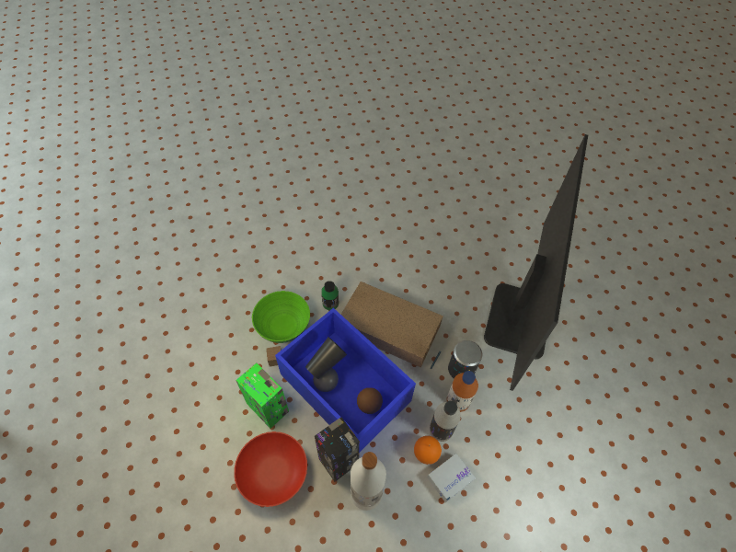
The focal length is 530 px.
The estimated distance from the bottle near (444,420) to the cup near (325,358) is 0.33 m.
The picture puts the bottle near (444,420) at a depth of 1.25 m.
The camera sees the box near (393,323) at a depth of 1.47 m.
By my estimate, the cup near (325,358) is 1.34 m from the camera.
